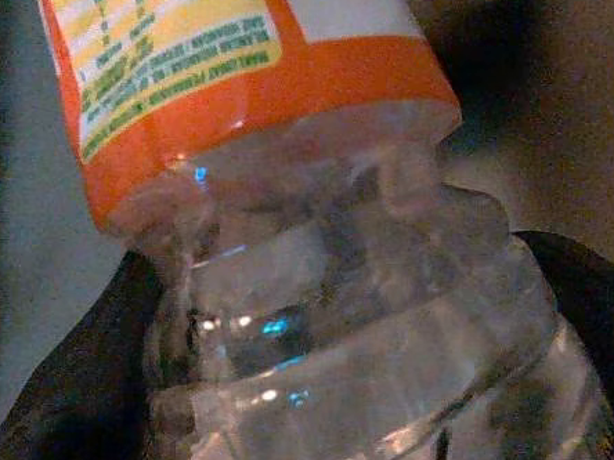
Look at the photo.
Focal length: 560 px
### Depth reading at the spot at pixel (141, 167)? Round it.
7 centimeters

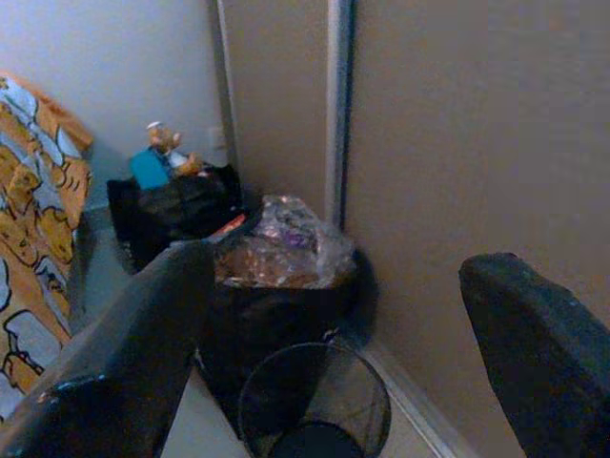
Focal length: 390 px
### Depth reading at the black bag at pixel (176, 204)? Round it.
108 centimeters

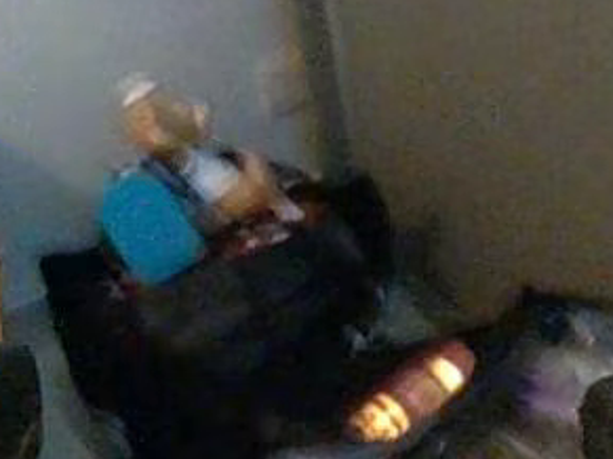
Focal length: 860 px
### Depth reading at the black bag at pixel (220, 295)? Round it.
88 centimeters

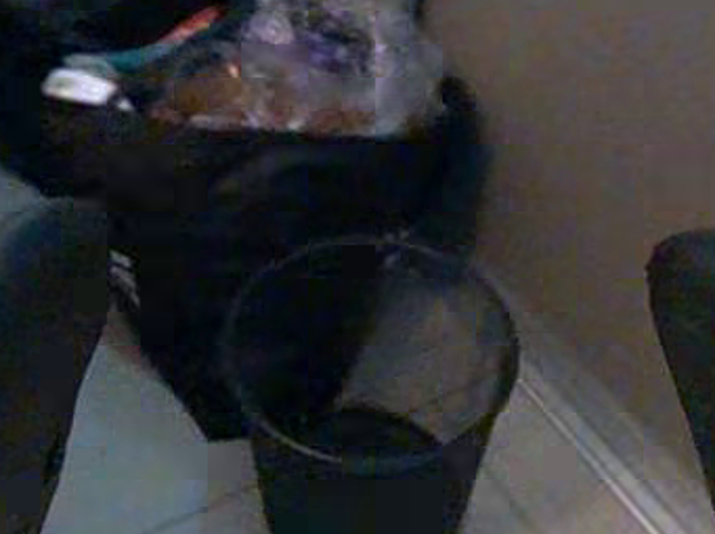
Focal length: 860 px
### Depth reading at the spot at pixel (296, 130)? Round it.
81 centimeters

